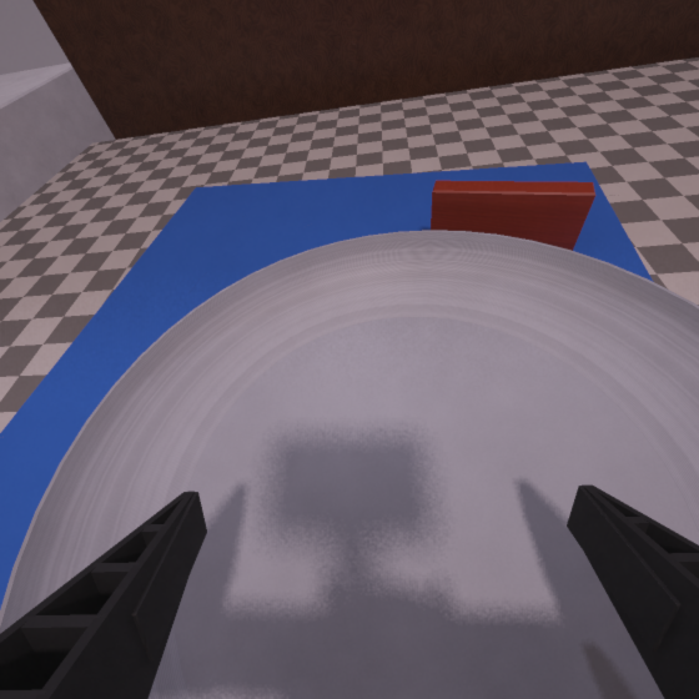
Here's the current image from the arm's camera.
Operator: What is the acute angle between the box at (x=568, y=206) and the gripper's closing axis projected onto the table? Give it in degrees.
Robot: 17
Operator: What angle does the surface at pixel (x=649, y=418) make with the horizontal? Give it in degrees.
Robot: 27
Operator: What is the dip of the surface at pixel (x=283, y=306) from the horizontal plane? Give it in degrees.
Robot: 37
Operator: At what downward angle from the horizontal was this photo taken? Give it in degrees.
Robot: 51
